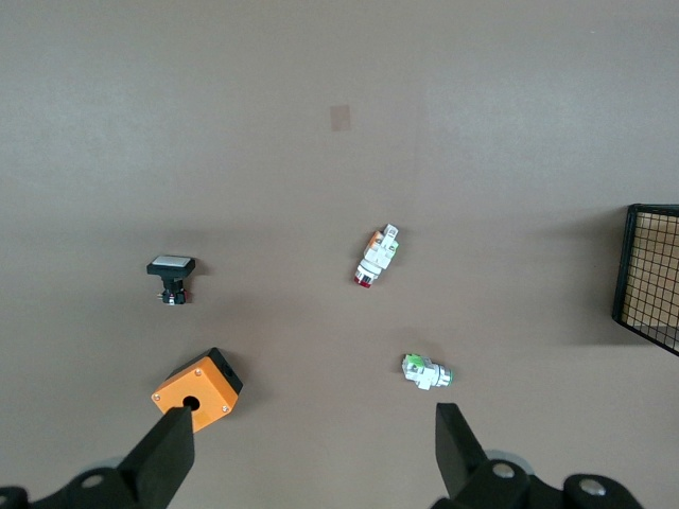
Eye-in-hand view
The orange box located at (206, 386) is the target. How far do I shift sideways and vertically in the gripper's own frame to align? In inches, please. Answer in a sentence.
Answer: Go 6.2 inches left and 4.9 inches down.
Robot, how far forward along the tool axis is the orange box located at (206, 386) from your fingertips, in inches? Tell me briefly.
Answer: 13.0 inches from the fingertips.
